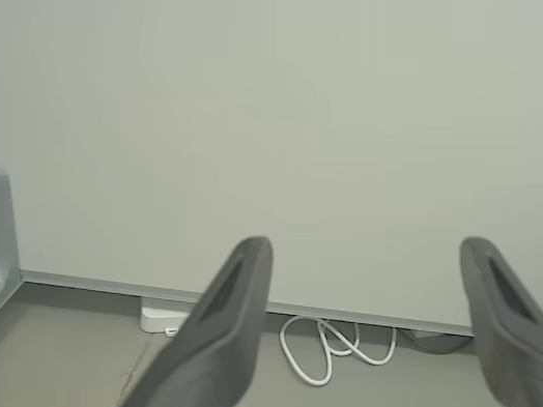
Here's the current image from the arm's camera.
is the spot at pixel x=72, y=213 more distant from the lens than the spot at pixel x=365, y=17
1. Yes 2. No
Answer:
1.
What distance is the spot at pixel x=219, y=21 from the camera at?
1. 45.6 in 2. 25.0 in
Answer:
2.
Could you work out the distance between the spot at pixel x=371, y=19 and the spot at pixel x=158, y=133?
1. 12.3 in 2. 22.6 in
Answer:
1.
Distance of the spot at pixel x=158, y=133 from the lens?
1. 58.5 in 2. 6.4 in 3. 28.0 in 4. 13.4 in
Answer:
3.
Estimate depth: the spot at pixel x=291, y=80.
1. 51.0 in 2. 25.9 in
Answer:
2.
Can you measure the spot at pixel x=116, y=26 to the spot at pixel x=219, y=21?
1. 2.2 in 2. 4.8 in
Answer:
2.
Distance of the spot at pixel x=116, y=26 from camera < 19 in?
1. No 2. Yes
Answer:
1.
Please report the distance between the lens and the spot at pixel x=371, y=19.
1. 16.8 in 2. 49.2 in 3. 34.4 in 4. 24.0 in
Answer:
4.
